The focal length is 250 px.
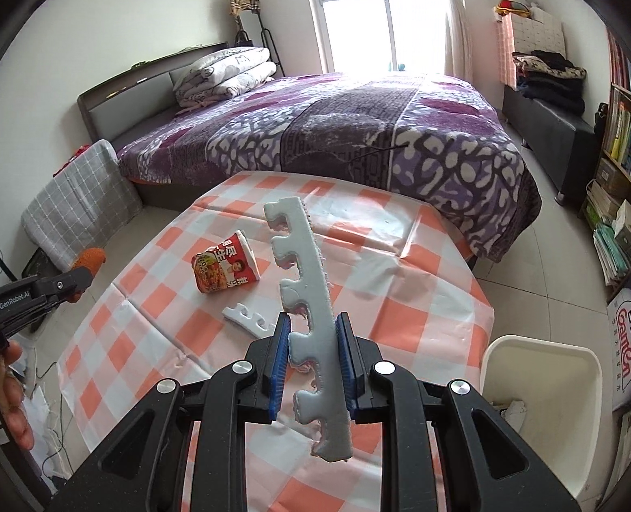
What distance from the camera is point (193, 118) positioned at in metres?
1.10

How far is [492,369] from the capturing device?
0.24 meters

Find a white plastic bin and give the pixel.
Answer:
(542, 384)

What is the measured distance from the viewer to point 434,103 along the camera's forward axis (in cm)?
56.6

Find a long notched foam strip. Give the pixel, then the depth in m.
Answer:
(304, 294), 0.119 m

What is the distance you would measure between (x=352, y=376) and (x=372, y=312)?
20.6 cm

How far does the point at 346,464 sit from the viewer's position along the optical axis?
0.546ft

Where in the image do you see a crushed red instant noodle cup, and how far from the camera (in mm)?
[225, 268], 316 mm

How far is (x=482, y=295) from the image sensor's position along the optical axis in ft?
0.96

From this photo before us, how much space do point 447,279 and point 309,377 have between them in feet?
0.70

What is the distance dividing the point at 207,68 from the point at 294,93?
78.2 cm

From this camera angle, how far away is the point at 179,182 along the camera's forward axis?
81.4 centimetres

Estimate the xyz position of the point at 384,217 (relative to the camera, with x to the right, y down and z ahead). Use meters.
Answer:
(0.108, -0.061, 0.383)

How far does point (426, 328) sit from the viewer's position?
9.69 inches

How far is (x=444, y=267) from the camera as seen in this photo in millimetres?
313

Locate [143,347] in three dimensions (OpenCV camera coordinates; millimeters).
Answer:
(-249, 132, 282)

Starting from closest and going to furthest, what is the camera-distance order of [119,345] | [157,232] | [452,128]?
1. [119,345]
2. [452,128]
3. [157,232]

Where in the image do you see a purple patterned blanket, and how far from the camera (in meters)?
(355,128), 0.470 meters

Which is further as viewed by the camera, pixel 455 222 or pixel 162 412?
pixel 455 222

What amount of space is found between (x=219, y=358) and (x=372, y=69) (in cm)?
270.0

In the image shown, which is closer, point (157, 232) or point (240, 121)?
point (240, 121)
